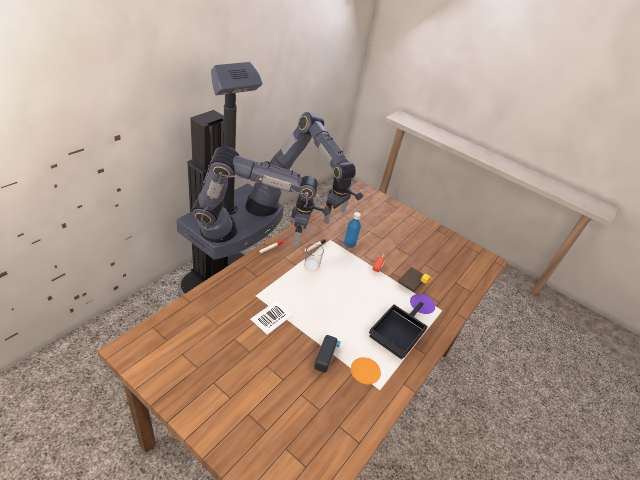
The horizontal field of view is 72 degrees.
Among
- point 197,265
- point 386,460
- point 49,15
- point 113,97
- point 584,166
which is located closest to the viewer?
point 49,15

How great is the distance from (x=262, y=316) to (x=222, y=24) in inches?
56.78

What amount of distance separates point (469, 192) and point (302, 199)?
205.7cm

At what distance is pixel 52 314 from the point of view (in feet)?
7.285

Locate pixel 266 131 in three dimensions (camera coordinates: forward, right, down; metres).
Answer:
(2.847, -0.346, -0.701)

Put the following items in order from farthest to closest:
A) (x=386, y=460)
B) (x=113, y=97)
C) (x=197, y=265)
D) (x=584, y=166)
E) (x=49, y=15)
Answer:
(x=584, y=166), (x=197, y=265), (x=386, y=460), (x=113, y=97), (x=49, y=15)

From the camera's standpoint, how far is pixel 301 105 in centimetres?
300.7

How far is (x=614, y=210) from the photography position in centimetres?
269.3

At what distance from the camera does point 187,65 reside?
210.6 centimetres

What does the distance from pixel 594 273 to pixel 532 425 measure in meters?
1.226

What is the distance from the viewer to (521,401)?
2.467 meters

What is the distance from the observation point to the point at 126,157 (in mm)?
2096

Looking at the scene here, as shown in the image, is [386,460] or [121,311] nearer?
[386,460]

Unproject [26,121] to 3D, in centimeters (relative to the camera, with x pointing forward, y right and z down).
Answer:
(166.0, -110.5, -44.6)

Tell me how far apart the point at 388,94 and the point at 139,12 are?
2.001 m

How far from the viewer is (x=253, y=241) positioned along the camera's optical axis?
207.0 centimetres

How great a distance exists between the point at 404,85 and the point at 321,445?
2.645m

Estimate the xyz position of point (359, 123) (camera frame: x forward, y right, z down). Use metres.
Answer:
(3.625, 0.325, -0.958)

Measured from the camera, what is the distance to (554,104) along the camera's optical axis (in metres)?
2.680

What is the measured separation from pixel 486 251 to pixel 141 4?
1899mm

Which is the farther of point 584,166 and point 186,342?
point 584,166

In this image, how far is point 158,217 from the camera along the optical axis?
97.11 inches

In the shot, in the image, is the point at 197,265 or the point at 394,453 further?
the point at 197,265
